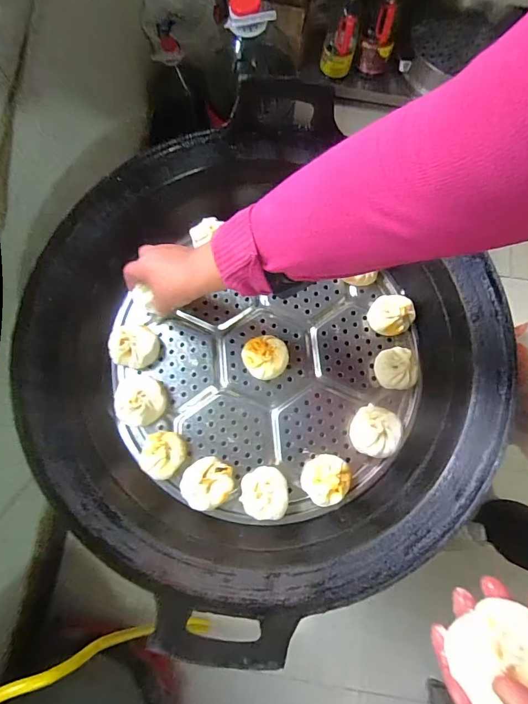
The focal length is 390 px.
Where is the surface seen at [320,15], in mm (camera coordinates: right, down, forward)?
(176, -1050, 1214)

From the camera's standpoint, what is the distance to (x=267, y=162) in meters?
0.547

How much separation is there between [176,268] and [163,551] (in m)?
0.316

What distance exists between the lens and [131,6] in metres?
0.945

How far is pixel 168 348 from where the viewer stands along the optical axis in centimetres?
57.0

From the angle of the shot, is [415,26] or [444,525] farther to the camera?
[415,26]

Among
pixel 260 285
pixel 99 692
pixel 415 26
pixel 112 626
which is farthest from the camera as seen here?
pixel 415 26

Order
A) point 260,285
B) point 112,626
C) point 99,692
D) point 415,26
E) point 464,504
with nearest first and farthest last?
1. point 260,285
2. point 464,504
3. point 99,692
4. point 112,626
5. point 415,26

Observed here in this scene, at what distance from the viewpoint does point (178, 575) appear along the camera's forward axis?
16.65 inches

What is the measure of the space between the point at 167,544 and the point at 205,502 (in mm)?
68

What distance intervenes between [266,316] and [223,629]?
0.383 m

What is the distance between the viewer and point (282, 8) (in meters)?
1.113

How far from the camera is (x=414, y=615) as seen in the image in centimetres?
109.3

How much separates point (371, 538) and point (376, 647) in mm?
872

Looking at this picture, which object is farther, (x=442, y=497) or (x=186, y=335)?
(x=186, y=335)

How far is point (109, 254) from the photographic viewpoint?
534 millimetres

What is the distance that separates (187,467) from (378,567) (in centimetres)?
26.3

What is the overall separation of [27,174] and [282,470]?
26.63 inches

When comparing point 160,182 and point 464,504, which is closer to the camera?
point 464,504

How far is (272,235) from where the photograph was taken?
34.8cm

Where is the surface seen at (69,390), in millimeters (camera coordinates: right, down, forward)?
(-241, 48, 486)

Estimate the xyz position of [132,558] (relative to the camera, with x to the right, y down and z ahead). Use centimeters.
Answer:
(-14.2, 22.3, 42.4)

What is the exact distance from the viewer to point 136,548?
43.0 cm
